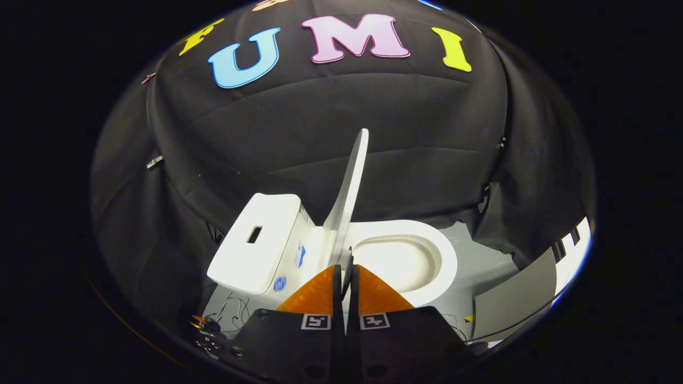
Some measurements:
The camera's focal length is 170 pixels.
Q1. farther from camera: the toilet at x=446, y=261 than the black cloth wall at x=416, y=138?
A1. No

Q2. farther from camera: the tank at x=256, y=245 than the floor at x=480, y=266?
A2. No

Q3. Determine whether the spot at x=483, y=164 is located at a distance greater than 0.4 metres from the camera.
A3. Yes

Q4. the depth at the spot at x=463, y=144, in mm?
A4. 669

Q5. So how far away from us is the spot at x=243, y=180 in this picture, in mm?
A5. 758

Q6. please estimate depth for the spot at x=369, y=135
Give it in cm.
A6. 65.4

